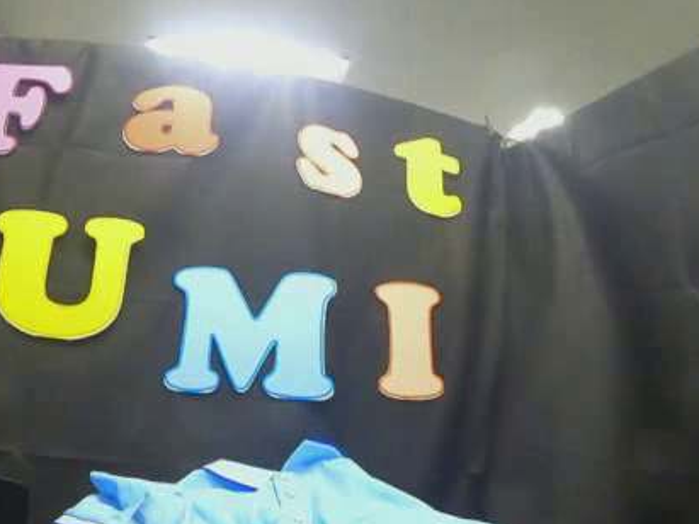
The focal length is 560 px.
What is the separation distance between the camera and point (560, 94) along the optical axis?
3100mm

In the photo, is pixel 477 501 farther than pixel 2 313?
Yes

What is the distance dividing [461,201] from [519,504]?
34.68 inches

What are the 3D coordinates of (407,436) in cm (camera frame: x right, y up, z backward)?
(14.0, -41.8, -115.9)

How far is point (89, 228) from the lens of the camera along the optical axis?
1.131 meters

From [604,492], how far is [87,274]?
1207 mm

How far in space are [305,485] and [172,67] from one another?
1246 mm

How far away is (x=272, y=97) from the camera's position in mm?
1424

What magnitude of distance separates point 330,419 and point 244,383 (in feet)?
0.669

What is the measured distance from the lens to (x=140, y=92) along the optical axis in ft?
4.238

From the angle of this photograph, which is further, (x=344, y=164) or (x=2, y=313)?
(x=344, y=164)

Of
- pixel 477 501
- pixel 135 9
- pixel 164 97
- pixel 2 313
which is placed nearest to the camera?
pixel 2 313

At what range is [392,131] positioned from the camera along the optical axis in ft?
5.115

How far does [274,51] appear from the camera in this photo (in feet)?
9.434

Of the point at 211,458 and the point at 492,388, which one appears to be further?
the point at 492,388

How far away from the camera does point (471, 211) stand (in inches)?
59.51

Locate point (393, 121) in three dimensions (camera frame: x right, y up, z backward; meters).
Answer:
(0.151, 0.465, -1.580)

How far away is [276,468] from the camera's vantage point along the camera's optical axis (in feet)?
3.465

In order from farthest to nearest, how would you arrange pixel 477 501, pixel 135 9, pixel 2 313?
pixel 135 9 → pixel 477 501 → pixel 2 313

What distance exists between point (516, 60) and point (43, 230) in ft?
9.084

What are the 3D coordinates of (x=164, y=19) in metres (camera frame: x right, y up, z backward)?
(-0.857, 1.590, -2.722)

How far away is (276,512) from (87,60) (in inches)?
52.36

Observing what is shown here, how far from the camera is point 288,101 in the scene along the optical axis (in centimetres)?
144.0
